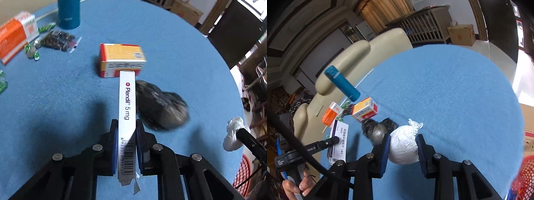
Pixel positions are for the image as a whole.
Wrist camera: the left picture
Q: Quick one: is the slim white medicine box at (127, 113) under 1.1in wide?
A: Yes.
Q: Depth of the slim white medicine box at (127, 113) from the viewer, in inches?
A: 4.3in.
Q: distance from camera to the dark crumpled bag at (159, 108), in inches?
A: 7.8in.
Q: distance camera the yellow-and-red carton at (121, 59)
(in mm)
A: 224mm.
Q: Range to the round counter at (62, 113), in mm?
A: 198mm.
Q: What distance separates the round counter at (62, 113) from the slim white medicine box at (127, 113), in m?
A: 0.141m.
